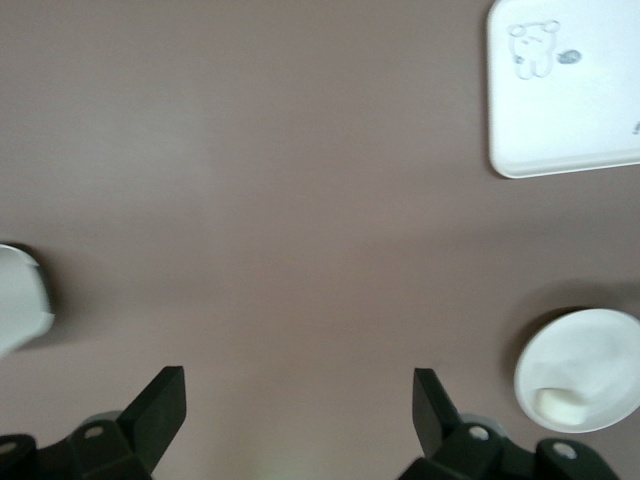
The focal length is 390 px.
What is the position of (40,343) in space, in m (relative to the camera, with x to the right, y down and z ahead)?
(-0.410, 0.144, 0.557)

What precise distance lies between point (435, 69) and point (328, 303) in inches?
13.16

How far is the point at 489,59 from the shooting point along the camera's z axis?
0.469 m

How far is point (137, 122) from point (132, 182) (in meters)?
0.077

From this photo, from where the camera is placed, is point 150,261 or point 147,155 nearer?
point 147,155

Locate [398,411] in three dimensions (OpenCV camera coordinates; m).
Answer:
(0.115, 0.255, 0.588)

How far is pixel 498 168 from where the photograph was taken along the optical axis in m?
0.496

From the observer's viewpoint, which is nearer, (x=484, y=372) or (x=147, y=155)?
(x=147, y=155)

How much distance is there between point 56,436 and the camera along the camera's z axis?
0.593 meters

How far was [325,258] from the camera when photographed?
1.744 feet

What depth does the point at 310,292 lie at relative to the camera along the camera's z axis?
0.542 m

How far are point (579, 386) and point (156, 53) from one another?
29.43 inches

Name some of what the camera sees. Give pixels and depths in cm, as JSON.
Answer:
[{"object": "bun", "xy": [555, 402], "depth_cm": 56.9}, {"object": "plate", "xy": [589, 359], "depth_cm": 56.8}]

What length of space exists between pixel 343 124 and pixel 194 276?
286mm

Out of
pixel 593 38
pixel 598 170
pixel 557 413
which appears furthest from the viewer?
pixel 557 413

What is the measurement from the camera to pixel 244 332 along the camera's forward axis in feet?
1.821

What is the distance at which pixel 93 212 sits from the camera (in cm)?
51.4

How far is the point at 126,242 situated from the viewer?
1.718ft
